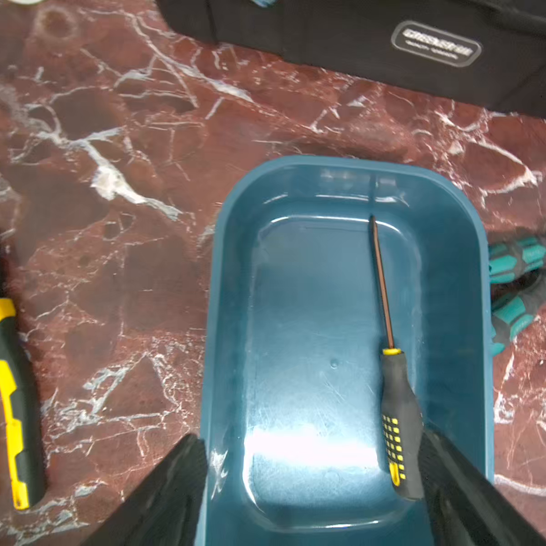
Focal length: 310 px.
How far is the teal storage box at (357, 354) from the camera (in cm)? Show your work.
Actual size ≈ 16.4 cm
Opposite edges: (206, 349), (492, 359)
Apparent size = √((492 − 206)² + (359 − 349)²) = 286 px
Depth = focal length × actual size / apparent size = 310 × 16.4 / 286 = 17.8 cm
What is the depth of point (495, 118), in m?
0.27
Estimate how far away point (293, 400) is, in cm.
22.4
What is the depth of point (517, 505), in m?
0.24
